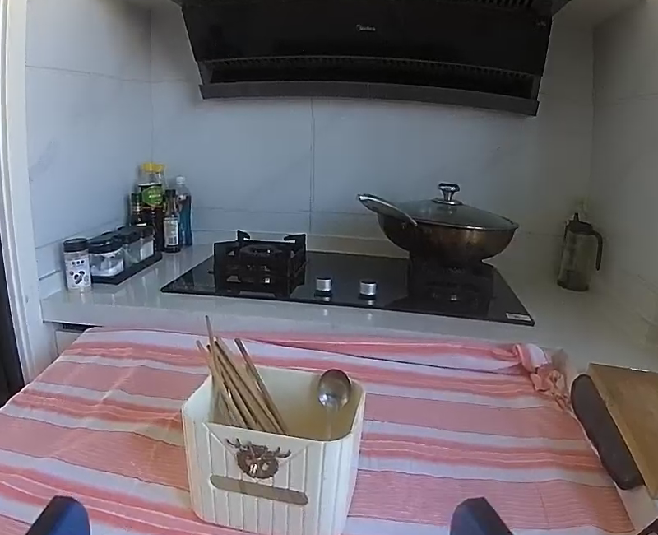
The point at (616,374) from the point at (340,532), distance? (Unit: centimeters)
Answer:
Measured in 3D, the distance from the point at (616,374) to the point at (340,532) is 49.9 cm.
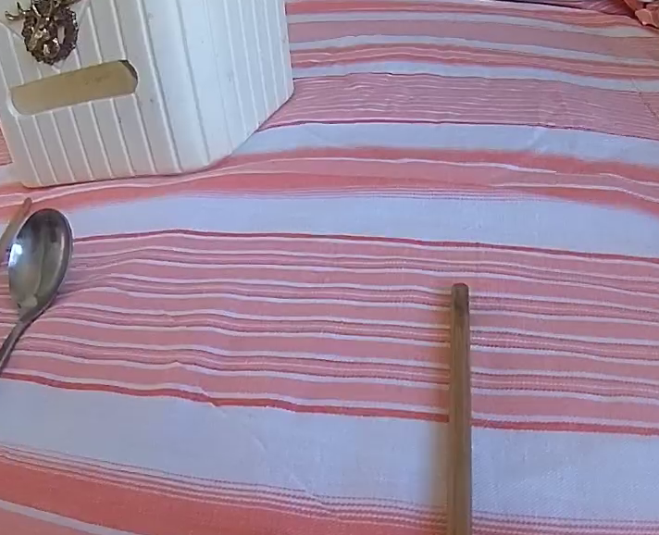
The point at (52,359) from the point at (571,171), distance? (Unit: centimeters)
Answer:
Measured in 3D, the distance from the point at (52,359) to the point at (571,171) is 22.5 cm.
